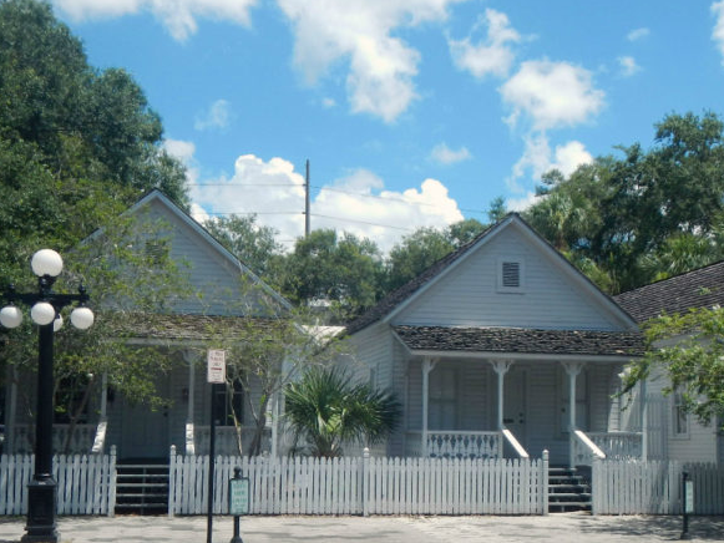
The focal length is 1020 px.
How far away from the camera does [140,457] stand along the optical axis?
945 inches

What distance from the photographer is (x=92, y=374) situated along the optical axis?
1883 cm

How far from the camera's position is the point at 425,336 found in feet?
74.6

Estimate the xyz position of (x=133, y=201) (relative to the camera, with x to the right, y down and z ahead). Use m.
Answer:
(-5.75, -1.77, 26.13)

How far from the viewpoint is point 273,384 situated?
2076cm

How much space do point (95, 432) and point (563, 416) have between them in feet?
36.9

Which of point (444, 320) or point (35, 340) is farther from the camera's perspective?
point (444, 320)

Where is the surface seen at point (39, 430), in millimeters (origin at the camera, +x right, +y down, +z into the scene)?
(-4692, 2319, 14996)

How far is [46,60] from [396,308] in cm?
1480

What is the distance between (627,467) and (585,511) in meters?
1.29

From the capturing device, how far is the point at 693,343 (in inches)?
727

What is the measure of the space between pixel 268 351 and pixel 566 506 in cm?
665

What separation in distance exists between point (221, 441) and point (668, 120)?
33501 millimetres

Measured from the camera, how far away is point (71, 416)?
20348 millimetres

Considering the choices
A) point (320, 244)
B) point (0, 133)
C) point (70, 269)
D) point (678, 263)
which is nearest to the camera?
point (70, 269)

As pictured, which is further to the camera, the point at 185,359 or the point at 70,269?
the point at 185,359

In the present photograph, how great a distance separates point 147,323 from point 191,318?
2995 millimetres

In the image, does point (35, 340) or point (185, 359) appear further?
point (185, 359)

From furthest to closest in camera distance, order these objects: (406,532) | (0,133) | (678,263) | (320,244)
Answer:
1. (320,244)
2. (678,263)
3. (0,133)
4. (406,532)

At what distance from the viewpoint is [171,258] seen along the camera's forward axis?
82.0ft

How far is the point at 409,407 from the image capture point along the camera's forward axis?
24.3 metres

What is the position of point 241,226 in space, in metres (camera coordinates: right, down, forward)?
(-6.95, -2.61, 59.33)

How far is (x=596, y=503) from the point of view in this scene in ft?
62.6
